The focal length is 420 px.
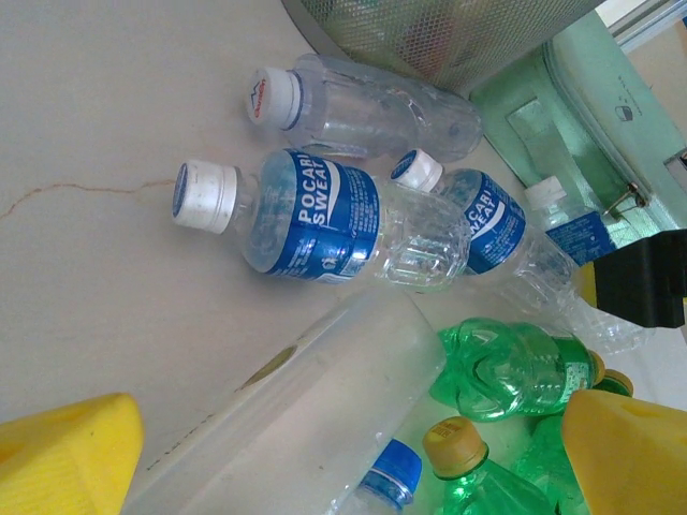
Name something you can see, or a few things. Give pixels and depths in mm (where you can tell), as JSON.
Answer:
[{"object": "unlabelled bottle", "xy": [365, 107], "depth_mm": 258}, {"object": "clear bottle", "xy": [421, 234]}]

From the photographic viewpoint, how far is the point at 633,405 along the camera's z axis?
0.265ft

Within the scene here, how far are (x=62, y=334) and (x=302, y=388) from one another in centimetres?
9.9

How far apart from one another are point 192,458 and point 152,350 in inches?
2.61

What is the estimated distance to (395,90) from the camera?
272 mm

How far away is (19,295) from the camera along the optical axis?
0.17 m

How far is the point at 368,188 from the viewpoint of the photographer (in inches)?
8.11

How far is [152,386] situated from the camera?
0.18 meters

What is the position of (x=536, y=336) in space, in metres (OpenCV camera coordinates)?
(0.119, 0.049, 0.259)

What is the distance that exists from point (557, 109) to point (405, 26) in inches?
6.84

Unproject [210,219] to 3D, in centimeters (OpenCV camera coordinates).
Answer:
(-5.7, -1.6, 17.9)

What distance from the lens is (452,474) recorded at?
216 mm

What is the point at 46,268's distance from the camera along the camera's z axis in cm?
17.3

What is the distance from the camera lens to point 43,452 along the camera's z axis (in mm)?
68

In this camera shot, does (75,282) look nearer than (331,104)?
Yes

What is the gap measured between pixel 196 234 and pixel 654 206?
40.2 centimetres

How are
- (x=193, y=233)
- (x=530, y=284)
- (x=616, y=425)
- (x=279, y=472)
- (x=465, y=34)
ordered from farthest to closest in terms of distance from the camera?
(x=530, y=284) → (x=465, y=34) → (x=193, y=233) → (x=279, y=472) → (x=616, y=425)

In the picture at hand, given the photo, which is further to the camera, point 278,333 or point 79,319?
point 278,333
